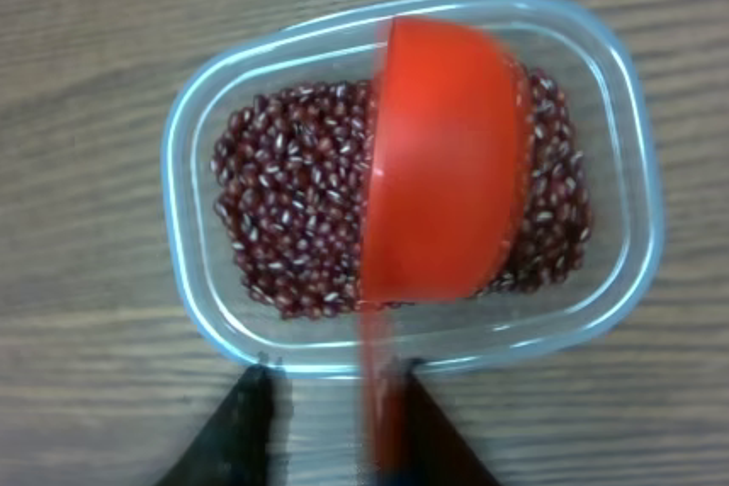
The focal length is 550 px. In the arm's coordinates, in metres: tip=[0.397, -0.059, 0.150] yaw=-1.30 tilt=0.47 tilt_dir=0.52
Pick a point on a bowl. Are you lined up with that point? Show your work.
Bowl: at (276, 60)
Going straight down, the gripper lands at: (386, 278)
Error right in the image: about -0.034 m
Error up in the image: about 0.082 m
Image right, in the arm's axes = (cos(yaw), sin(yaw)) = (cos(-1.30), sin(-1.30)) = (0.267, -0.964)
Image up, in the arm's axes = (-sin(yaw), cos(yaw)) = (0.964, 0.267)
Move = error right * image right + error up * image up = -0.034 * (0.267, -0.964) + 0.082 * (0.964, 0.267) = (0.070, 0.055) m
Target = tip + move = (0.397, -0.059) + (0.070, 0.055) = (0.467, -0.004) m
Distance to move = sqrt(0.070^2 + 0.055^2) = 0.089 m
Lined up (within 0.02 m)? 0.089 >= 0.02, so no
